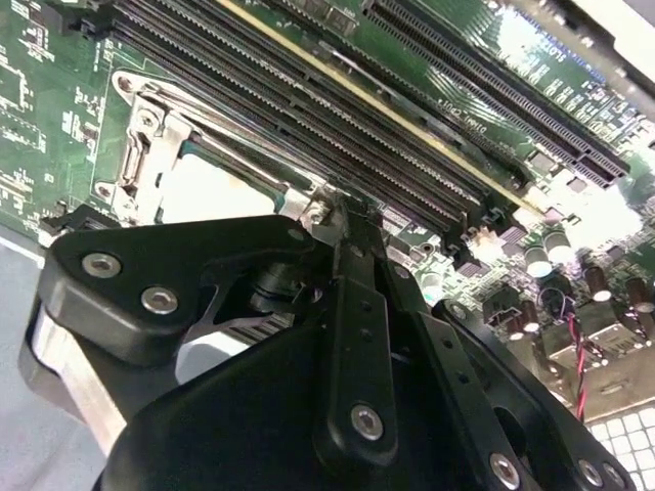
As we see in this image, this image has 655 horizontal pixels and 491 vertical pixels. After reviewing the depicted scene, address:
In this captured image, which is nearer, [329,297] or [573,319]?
[329,297]

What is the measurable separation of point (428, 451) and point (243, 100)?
115 millimetres

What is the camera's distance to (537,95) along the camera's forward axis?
4.42 inches

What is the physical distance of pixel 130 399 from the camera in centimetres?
6.3

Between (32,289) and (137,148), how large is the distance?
0.107 meters

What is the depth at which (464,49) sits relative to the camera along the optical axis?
0.344 feet

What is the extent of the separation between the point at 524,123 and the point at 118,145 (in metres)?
0.146

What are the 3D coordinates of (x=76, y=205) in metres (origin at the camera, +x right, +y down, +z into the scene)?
(-0.116, -0.018, 0.188)

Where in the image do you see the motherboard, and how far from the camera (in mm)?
(532, 61), 111 mm

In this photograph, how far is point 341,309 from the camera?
0.086 metres

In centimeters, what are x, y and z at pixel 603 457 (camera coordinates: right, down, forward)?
(5.7, 4.4, 8.2)

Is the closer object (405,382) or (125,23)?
(405,382)

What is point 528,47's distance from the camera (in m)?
0.109

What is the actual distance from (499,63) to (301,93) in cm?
5.9

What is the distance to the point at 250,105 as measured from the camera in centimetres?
13.5

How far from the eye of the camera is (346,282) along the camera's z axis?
0.096m

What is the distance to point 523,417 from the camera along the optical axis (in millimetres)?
92
